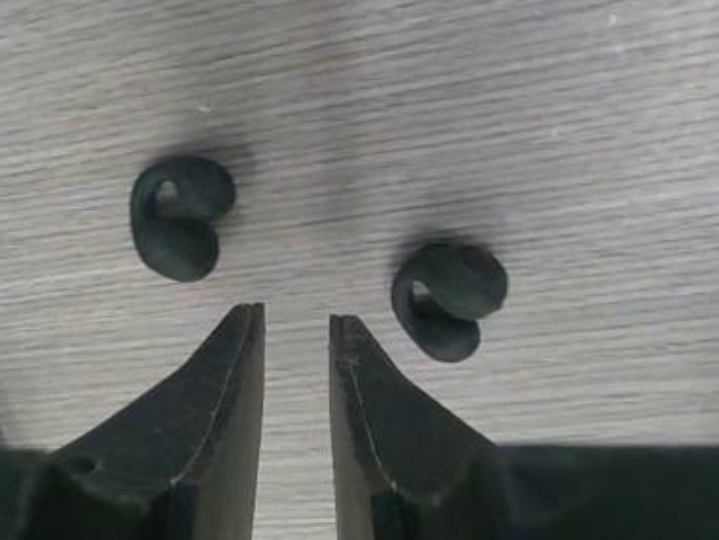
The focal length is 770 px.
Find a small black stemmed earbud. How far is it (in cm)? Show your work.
Position in the image: (180, 195)
Edges: (160, 273), (195, 156)
Size in pixels = sqrt((195 - 160)**2 + (273 - 156)**2) = 122 px
Physical size ~ 2.5 cm
Distance = focal length * physical size / size in pixels = 770 * 2.5 / 122 = 15.8 cm
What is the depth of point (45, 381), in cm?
19.6
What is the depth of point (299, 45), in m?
0.148
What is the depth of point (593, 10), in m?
0.138
